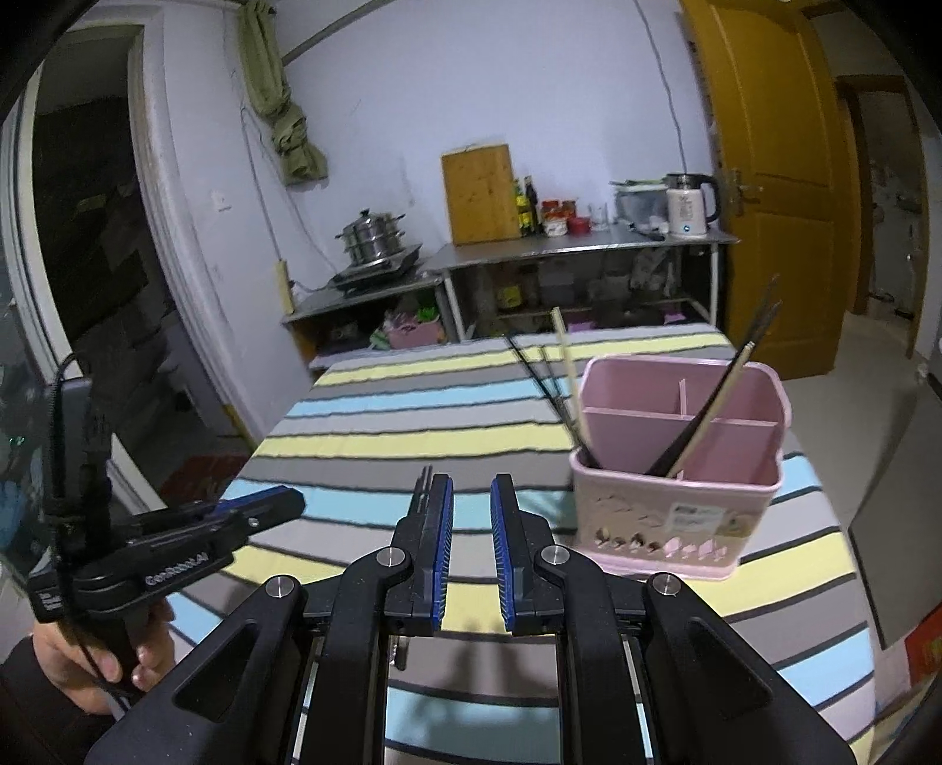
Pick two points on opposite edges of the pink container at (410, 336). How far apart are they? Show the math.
Actual size ≈ 21.5 cm
Edge pixels: (388, 338), (442, 331)
Size in the image = √((442 − 388)² + (338 − 331)²) = 54 px
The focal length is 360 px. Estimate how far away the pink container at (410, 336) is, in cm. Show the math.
Distance = focal length × actual size ÷ size in the image = 360 × 21.5 ÷ 54 = 143.3 cm
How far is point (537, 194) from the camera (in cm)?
140.3
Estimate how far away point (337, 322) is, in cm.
157.0
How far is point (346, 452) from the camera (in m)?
0.47
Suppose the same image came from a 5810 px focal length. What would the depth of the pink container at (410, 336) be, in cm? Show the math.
Distance = focal length × actual size ÷ size in the image = 5810 × 21.5 ÷ 54 = 2313.2 cm
